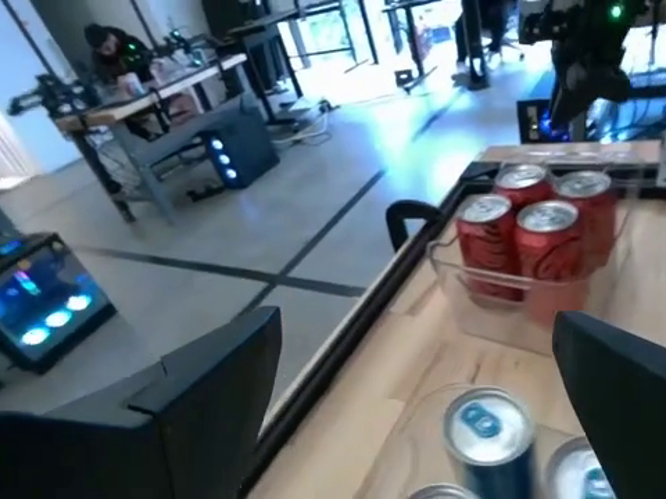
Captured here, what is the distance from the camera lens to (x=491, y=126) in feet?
10.407

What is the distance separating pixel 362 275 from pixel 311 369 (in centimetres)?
165.8

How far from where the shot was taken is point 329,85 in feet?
16.431

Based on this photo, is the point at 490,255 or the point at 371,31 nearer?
the point at 490,255

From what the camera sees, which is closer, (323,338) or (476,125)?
(323,338)

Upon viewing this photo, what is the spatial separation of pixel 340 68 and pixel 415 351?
16.389ft

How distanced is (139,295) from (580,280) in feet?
8.867

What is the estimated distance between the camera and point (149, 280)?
2.852 meters

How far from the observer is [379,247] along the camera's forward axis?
232.2 centimetres

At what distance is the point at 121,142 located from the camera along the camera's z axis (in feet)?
10.333

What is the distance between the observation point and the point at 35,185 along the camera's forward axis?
5.459 metres

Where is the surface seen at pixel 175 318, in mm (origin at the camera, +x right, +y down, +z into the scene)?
(-804, 355, 2400)

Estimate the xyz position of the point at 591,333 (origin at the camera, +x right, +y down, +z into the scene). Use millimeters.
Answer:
(53, 17, 86)

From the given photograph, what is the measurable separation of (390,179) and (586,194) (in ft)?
8.476

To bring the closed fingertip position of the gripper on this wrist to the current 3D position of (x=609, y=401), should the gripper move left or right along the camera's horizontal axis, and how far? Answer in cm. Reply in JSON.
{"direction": "right", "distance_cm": 3.1}

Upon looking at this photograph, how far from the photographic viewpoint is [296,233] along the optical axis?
2.747 m

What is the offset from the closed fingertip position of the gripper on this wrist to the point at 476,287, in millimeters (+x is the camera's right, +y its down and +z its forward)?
(125, 19, 336)

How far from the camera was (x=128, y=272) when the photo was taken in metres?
3.040

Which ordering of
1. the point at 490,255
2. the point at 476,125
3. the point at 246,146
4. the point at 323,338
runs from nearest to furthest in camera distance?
the point at 490,255, the point at 323,338, the point at 476,125, the point at 246,146

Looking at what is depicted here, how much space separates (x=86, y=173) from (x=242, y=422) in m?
6.031

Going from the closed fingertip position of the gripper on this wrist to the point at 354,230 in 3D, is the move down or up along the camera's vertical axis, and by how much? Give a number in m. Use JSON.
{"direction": "up", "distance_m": 0.125}

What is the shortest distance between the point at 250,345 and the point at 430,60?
5.050 m

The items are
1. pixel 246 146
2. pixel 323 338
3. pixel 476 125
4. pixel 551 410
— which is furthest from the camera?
pixel 246 146

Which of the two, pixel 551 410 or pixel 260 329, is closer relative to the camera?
pixel 260 329

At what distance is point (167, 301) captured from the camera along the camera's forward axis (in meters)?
2.566

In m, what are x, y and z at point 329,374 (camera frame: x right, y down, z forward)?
(-0.003, 0.140, 0.504)

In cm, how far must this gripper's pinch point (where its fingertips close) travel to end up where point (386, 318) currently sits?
46.1
